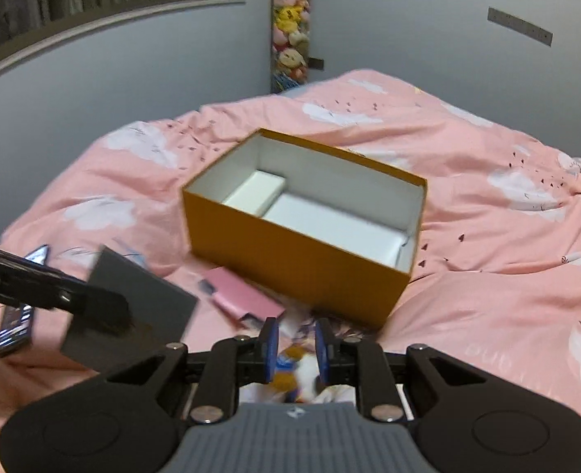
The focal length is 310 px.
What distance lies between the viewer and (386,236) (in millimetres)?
503

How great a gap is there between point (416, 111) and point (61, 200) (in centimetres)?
82.9

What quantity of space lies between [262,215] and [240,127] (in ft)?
1.090

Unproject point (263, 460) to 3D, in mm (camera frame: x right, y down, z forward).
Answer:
(-5, 37, 41)

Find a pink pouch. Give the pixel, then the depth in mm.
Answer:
(242, 302), 353 mm

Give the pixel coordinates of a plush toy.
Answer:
(299, 376)

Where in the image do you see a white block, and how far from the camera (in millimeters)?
(254, 192), 527 millimeters

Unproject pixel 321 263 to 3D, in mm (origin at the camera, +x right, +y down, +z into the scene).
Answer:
(35, 31, 345)

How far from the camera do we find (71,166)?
0.460 meters

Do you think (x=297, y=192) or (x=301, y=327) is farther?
(x=297, y=192)

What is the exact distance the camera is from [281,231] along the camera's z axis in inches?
13.34

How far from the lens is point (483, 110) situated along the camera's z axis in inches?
60.45

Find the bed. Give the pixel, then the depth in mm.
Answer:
(508,230), 478 mm

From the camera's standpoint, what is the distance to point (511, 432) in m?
0.039

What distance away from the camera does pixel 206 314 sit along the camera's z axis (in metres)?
0.335

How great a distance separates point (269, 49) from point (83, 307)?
7.356 feet

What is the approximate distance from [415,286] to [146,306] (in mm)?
351

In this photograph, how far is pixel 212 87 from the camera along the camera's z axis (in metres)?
1.693

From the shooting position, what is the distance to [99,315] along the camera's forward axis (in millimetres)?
203

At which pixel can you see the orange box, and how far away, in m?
(299,263), 0.358 m

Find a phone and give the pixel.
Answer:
[14, 324]

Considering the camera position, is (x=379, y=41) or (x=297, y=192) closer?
(x=297, y=192)

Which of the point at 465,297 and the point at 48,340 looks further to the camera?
the point at 465,297
